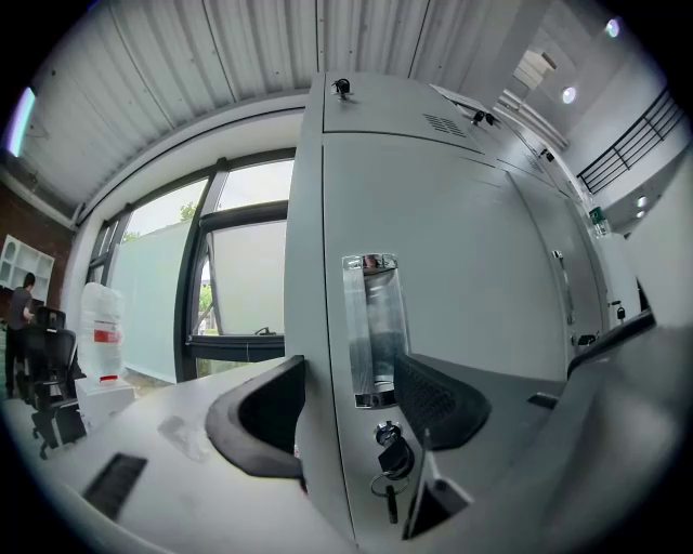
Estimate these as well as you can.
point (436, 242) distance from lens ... 4.8 inches
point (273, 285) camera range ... 38.6 inches
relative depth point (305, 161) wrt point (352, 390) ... 2.1 inches
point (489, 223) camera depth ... 5.5 inches
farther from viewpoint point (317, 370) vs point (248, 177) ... point (248, 177)
